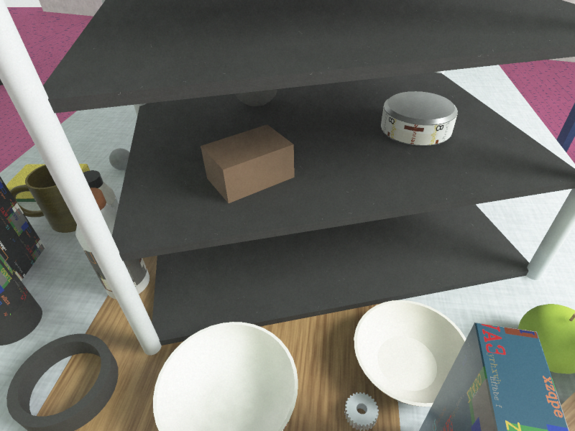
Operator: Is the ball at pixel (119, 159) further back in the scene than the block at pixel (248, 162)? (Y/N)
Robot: Y
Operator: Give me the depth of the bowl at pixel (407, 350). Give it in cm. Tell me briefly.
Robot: Its depth is about 40.9 cm.
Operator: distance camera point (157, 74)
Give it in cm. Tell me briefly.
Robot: Close to 26.4 cm.
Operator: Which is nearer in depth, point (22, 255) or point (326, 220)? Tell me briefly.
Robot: That would be point (326, 220).
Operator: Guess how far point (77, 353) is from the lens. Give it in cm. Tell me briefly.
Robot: 42.0 cm.
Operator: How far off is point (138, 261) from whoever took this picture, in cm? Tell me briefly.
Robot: Depth: 46.4 cm.
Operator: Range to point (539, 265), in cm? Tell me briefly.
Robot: Around 46.5 cm.
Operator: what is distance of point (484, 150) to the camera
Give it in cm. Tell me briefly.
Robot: Roughly 43.7 cm.
